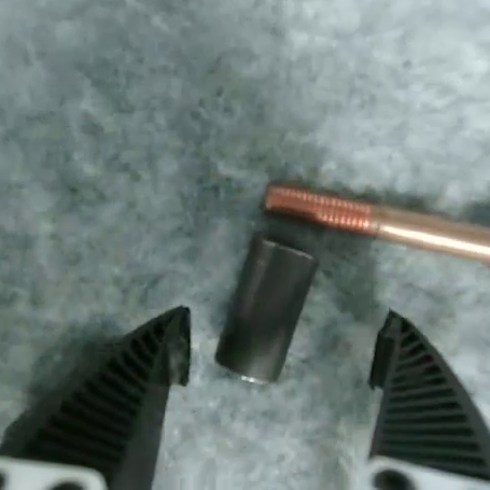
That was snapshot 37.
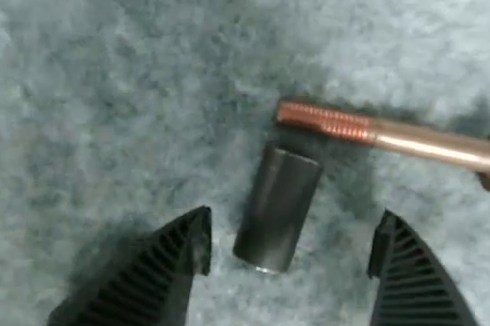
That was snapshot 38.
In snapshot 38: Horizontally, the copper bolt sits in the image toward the right.
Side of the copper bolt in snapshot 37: right.
